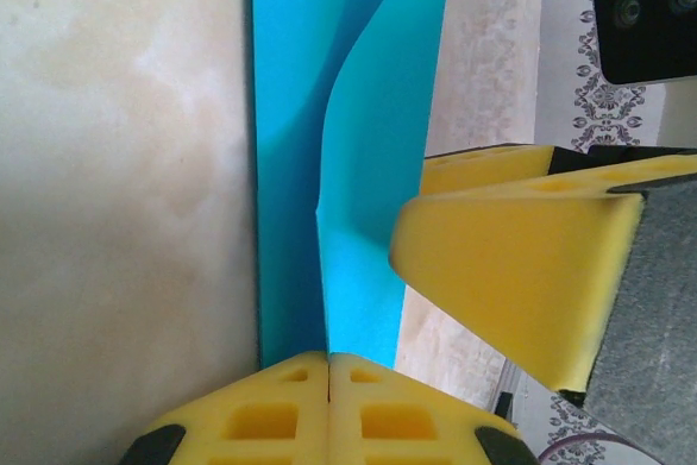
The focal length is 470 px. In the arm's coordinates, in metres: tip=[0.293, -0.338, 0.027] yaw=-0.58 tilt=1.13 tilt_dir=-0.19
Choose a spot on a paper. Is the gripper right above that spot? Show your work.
Paper: at (347, 14)
Spot straight below the gripper: (329, 376)
Offset right in the image ≈ 0.015 m
Offset up in the image ≈ 0.074 m
Image right, in the arm's axes = (cos(yaw), sin(yaw)) = (cos(-0.58), sin(-0.58)) = (0.836, -0.548)
Image up, in the arm's axes = (-sin(yaw), cos(yaw)) = (0.548, 0.836)
Move = offset right × image right + offset up × image up = 0.015 × (0.836, -0.548) + 0.074 × (0.548, 0.836) = (0.053, 0.054) m
Target = tip + move = (0.293, -0.338) + (0.053, 0.054) = (0.346, -0.284) m
Length of the move = √(0.053² + 0.054²) = 0.076 m
Lined up (within 0.02 m)? 0.076 ≥ 0.02, so no
